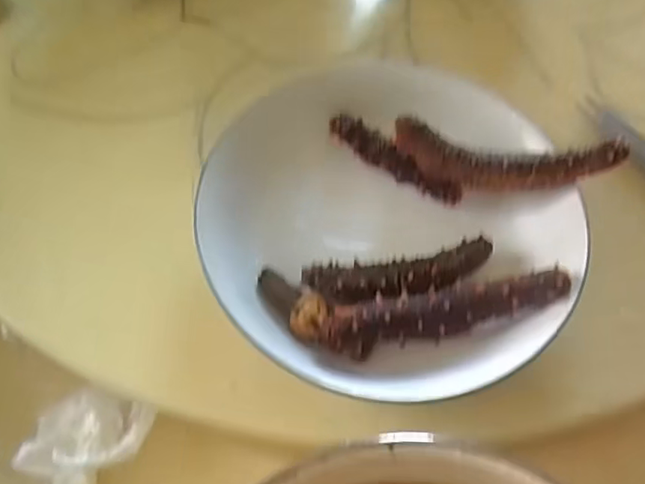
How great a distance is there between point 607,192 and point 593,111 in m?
0.07

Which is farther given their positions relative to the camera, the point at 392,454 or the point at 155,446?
the point at 155,446

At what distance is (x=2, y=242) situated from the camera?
313 millimetres

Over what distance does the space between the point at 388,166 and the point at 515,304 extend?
101 millimetres

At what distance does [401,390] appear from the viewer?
0.25 meters

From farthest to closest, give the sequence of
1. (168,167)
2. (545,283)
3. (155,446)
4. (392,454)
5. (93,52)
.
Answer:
(93,52)
(168,167)
(155,446)
(545,283)
(392,454)

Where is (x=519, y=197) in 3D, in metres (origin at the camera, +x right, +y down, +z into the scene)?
(0.102, -0.023, 0.303)

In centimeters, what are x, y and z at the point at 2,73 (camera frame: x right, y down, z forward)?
(-20.0, -10.5, 36.6)

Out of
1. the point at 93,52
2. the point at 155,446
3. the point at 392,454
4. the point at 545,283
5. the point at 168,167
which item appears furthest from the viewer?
the point at 93,52

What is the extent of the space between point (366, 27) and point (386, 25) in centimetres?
1.4

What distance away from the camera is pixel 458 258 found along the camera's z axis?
281mm

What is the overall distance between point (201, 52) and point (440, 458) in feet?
0.95

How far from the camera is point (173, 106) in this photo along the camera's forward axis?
1.189 ft

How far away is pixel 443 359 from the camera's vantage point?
26.3 cm

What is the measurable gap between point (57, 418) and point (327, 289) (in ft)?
0.50

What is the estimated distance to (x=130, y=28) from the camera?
393 mm

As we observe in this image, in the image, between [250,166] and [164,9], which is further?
[164,9]

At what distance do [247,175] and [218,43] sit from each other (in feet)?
0.45

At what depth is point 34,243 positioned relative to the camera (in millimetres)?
314

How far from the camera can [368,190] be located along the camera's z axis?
31.7 centimetres

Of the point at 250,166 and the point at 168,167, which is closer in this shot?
the point at 250,166

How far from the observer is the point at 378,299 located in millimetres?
267

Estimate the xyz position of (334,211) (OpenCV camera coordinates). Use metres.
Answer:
(0.006, -0.016, 0.310)
